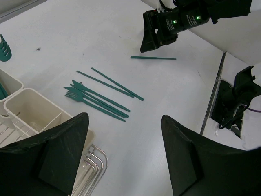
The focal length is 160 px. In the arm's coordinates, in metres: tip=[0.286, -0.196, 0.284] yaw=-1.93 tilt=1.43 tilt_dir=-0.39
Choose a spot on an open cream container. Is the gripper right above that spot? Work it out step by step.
Open cream container: pixel (24, 107)
Spot straight below the gripper: (99, 164)
Offset right in the image ≈ -0.136 m
Offset up in the image ≈ 0.055 m
Image right, in the arm's axes = (cos(yaw), sin(yaw)) = (cos(-1.93), sin(-1.93)) = (-0.352, -0.936)
Image up, in the arm's axes = (-sin(yaw), cos(yaw)) = (0.936, -0.352)
Move = offset right × image right + offset up × image up = -0.136 × (-0.352, -0.936) + 0.055 × (0.936, -0.352) = (0.099, 0.108) m
New position = tip + move = (0.286, -0.196) + (0.099, 0.108) = (0.385, -0.088) m
Distance to move = √(0.099² + 0.108²) = 0.147 m
Lined up (within 0.02 m)? 0.147 ≥ 0.02, so no
